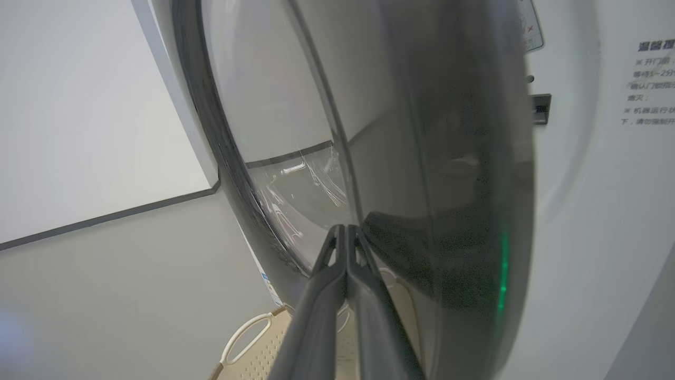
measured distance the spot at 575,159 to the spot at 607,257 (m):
0.077
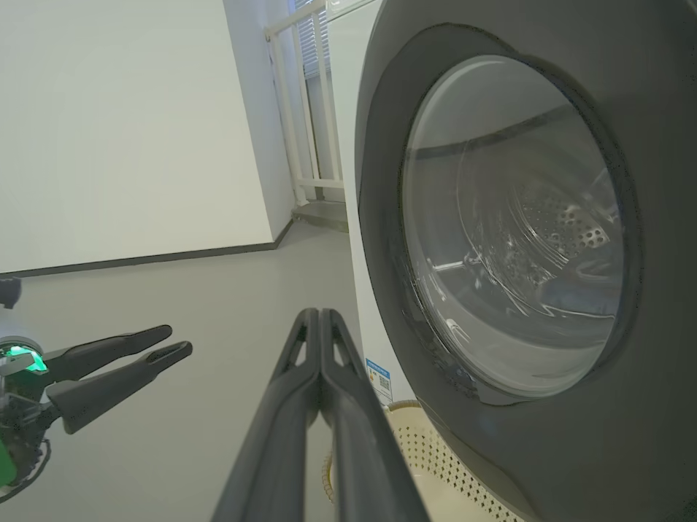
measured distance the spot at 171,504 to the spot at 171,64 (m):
1.445
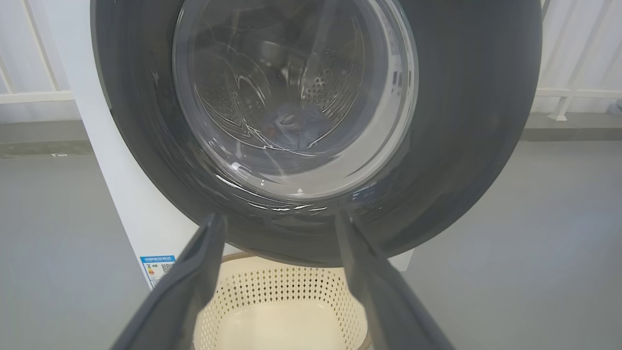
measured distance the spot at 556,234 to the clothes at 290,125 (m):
0.864
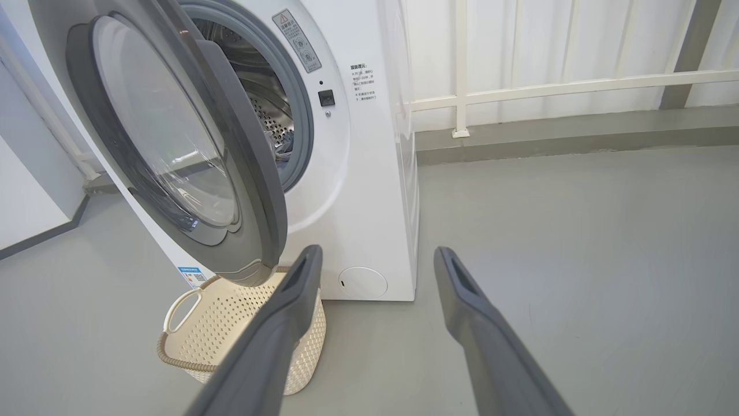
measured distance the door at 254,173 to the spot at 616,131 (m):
1.368
